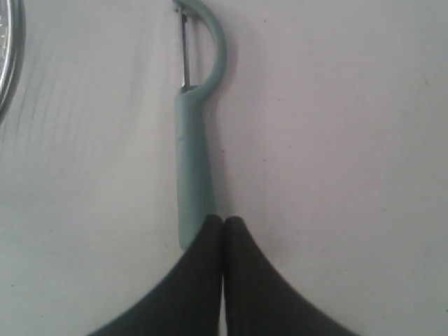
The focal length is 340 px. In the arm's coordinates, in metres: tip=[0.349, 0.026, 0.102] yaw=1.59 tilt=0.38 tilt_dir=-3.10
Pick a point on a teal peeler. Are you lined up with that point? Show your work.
Teal peeler: at (197, 203)
Where the gripper would land: (220, 207)
Gap right in the image ≈ -0.013 m
Gap up in the image ≈ 0.005 m
Image right, in the arm's axes = (cos(yaw), sin(yaw)) = (cos(1.59), sin(1.59)) = (-0.019, 1.000)
Image up, in the arm's axes = (-sin(yaw), cos(yaw)) = (-1.000, -0.019)
Move = gap right × image right + gap up × image up = -0.013 × (-0.019, 1.000) + 0.005 × (-1.000, -0.019) = (-0.005, -0.013) m
New position = tip + move = (0.349, 0.026) + (-0.005, -0.013) = (0.344, 0.013) m
Length of the move = √((-0.005)² + (-0.013)²) = 0.014 m
Lined up (within 0.02 m)? 0.014 < 0.02, so yes
